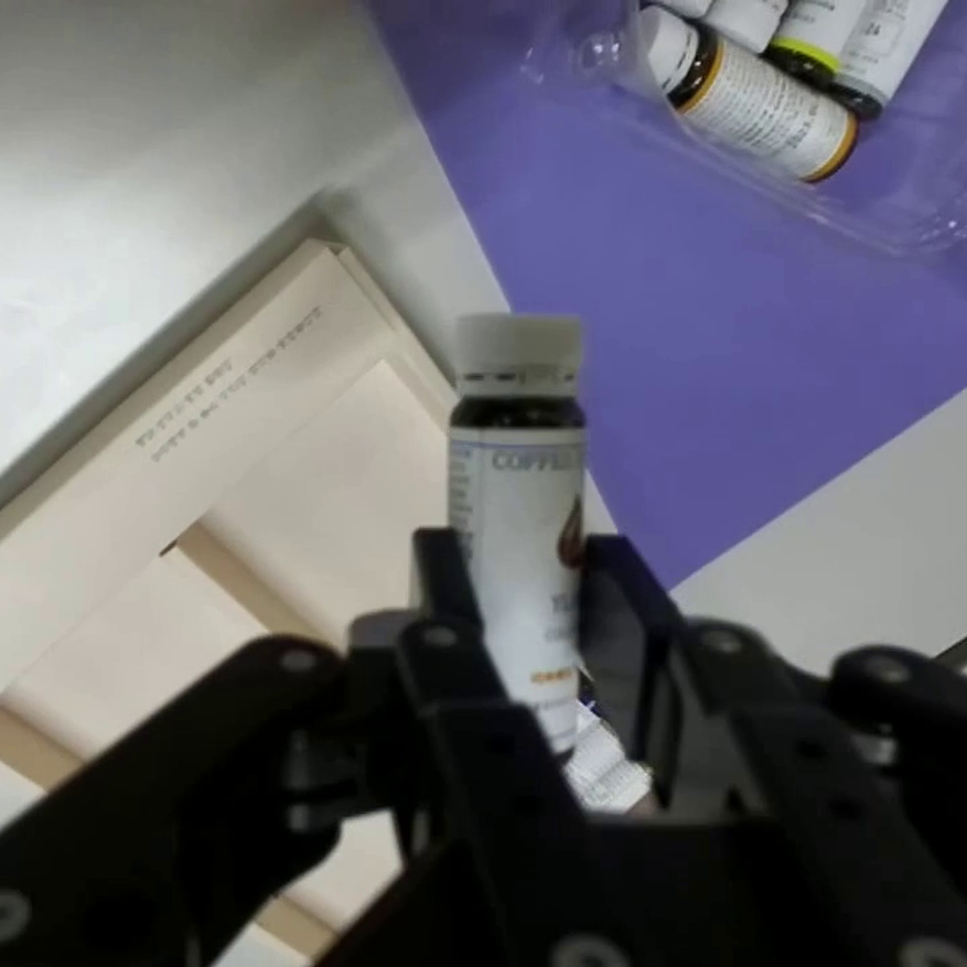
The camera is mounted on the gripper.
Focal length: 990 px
The straight-line distance between the white cap at (520, 351) and the bottle at (513, 494) is 2.4 cm.
The span of the white cap at (520, 351) along its longest direction is 2.0 cm.
From the lens, the white cap at (520, 351) is about 16.2 cm away.
The physical width of the white cap at (520, 351) comes out to 1.3 cm.
